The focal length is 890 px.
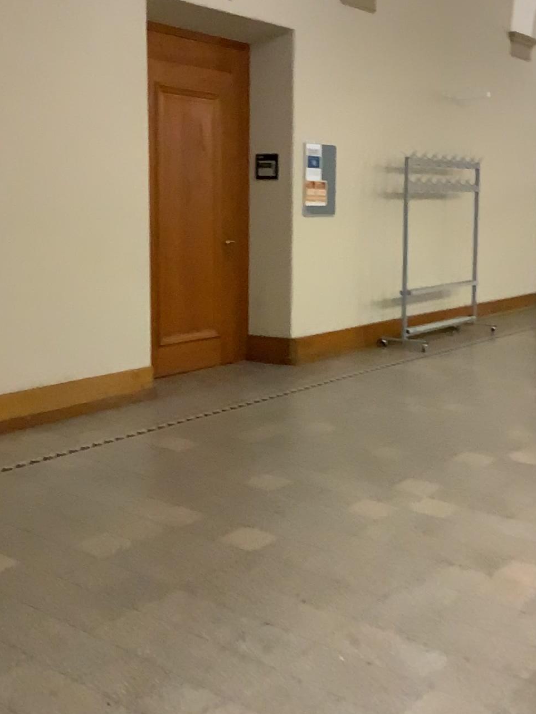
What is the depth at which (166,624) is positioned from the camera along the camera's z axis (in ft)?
9.34

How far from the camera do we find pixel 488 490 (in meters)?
4.08

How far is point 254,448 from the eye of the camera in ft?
15.7

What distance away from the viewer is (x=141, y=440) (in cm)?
492

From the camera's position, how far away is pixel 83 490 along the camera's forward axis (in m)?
4.09

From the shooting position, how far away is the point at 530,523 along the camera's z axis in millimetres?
3688

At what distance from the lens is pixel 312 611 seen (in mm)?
2934

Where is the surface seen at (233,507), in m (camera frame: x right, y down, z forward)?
(-0.15, 0.65, 3.89)

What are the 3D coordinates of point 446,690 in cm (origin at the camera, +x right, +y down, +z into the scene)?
(49, 91, 247)

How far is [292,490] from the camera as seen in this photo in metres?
4.10

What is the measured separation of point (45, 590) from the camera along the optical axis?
121 inches
